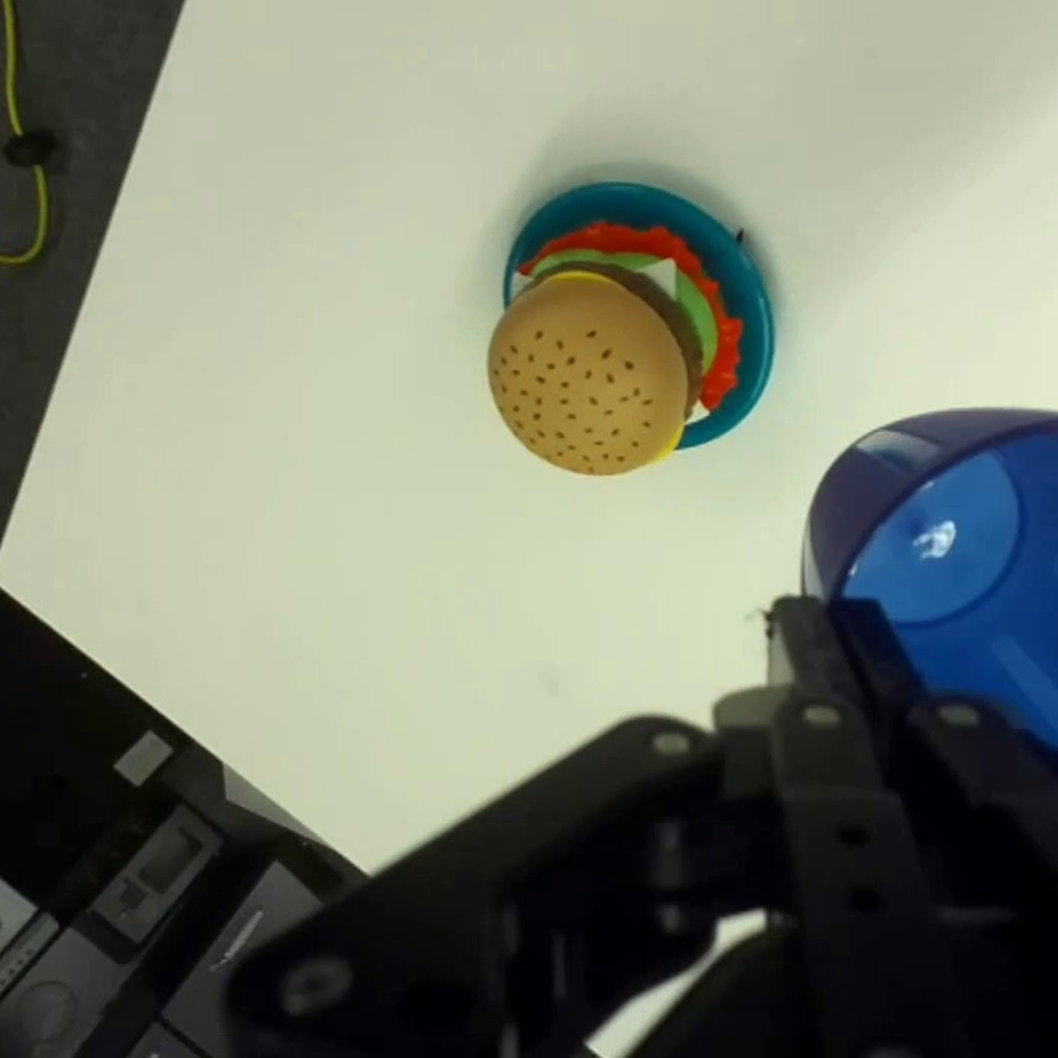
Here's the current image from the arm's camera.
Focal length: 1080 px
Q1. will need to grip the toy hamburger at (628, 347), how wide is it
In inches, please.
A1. About 3.5 inches.

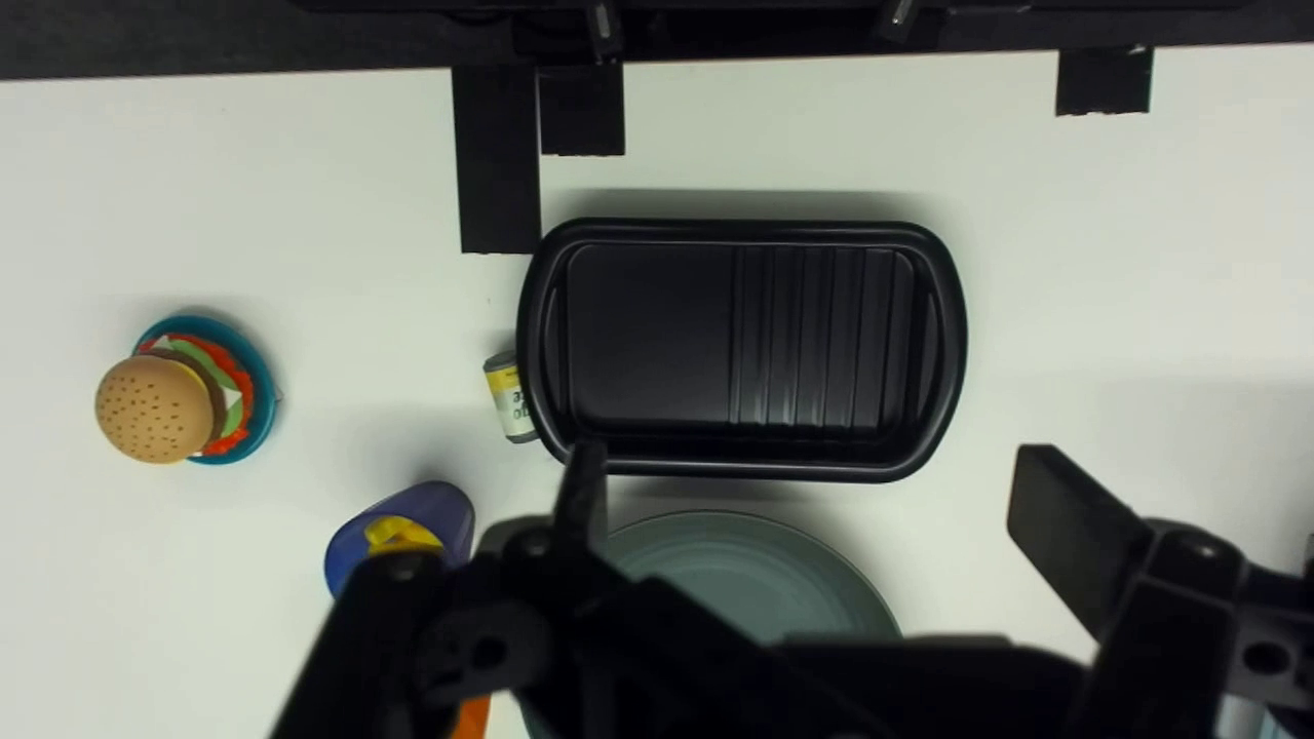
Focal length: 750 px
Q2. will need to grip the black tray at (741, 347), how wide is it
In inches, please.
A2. About 5.9 inches.

